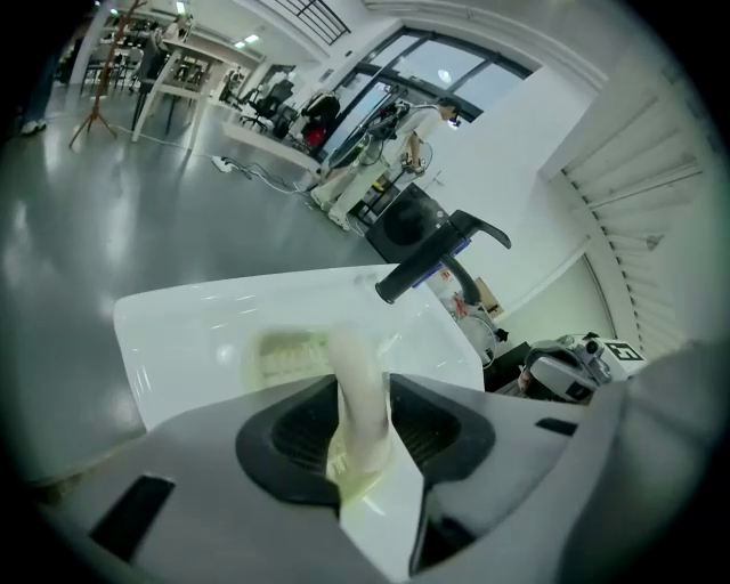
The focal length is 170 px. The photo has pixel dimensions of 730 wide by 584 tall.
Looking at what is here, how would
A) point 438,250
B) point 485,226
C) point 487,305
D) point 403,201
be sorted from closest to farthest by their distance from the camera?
1. point 485,226
2. point 438,250
3. point 403,201
4. point 487,305

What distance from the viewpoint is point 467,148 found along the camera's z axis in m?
1.829

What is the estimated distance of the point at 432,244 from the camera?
0.230 metres

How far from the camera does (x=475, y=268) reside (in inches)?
86.81

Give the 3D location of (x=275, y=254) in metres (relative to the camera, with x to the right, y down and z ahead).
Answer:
(-0.485, -0.207, 0.883)

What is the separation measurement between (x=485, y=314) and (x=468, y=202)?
5.074 feet

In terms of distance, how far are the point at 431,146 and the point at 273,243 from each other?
117.08 inches

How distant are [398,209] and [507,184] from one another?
5.460 ft

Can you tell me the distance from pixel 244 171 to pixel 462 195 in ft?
8.566

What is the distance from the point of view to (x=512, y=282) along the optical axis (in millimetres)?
1976

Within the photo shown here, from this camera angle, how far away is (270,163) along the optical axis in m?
1.599

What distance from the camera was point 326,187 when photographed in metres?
1.501

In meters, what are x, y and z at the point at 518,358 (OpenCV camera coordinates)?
(2.125, 0.912, 1.806)

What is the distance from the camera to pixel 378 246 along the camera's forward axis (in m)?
2.031

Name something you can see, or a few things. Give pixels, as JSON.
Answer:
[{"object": "pale soap dish", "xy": [283, 354]}]

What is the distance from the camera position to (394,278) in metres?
0.269

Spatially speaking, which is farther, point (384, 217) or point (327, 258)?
point (384, 217)

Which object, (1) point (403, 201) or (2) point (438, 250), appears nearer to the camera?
(2) point (438, 250)
